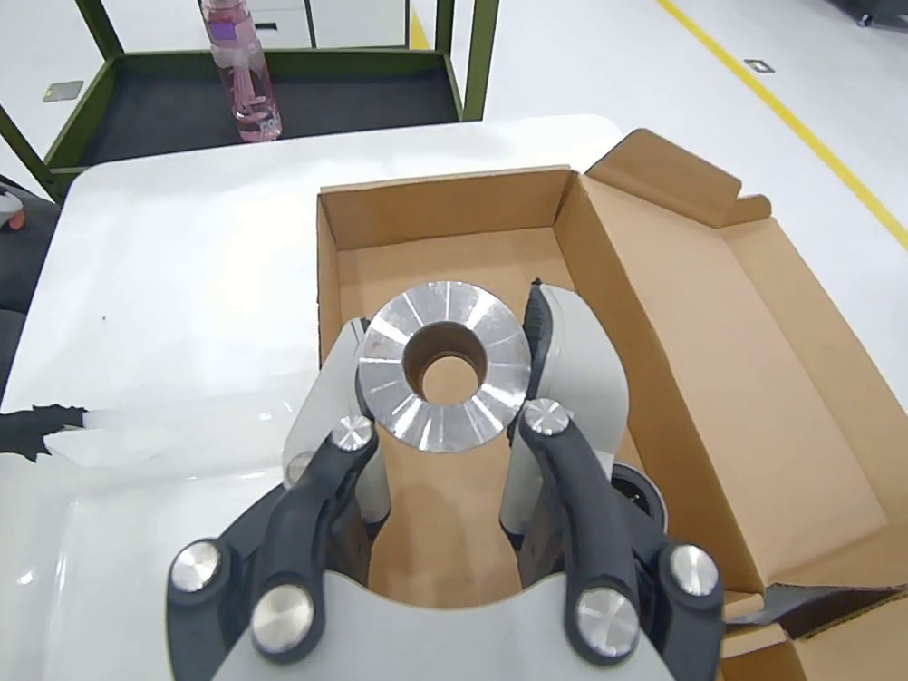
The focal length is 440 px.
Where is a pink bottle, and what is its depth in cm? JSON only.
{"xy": [239, 58], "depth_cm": 63.6}
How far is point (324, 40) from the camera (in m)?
1.67
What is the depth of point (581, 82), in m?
1.70
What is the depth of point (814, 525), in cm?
25.2
